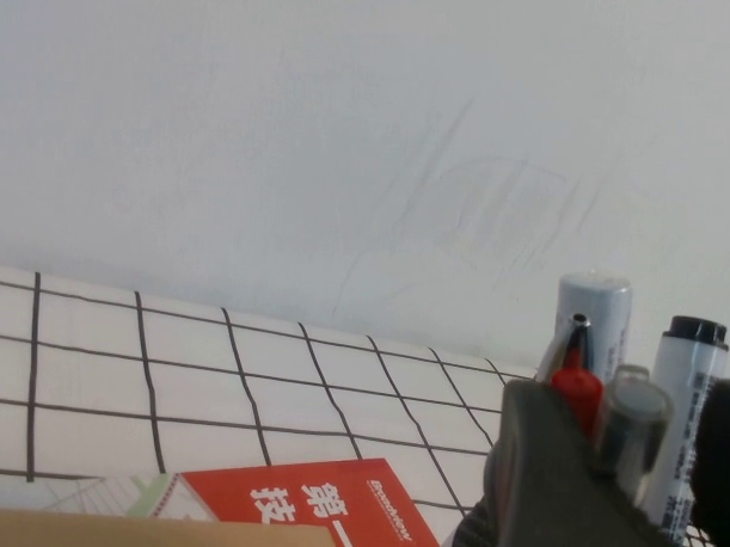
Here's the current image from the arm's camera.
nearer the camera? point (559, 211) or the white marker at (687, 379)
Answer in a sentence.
The nearer to the camera, of point (559, 211) and the white marker at (687, 379), is the white marker at (687, 379).

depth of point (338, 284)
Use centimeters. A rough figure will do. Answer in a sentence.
From the lens, point (338, 284) is about 42 cm away.

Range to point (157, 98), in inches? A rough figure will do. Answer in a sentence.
The camera is separated from point (157, 98) by 13 in.

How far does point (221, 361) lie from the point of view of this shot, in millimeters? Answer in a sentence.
Point (221, 361) appears at a camera distance of 351 mm.

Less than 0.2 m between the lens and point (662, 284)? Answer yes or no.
no

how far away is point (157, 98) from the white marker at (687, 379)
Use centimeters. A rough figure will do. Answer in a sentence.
The white marker at (687, 379) and point (157, 98) are 26 cm apart.

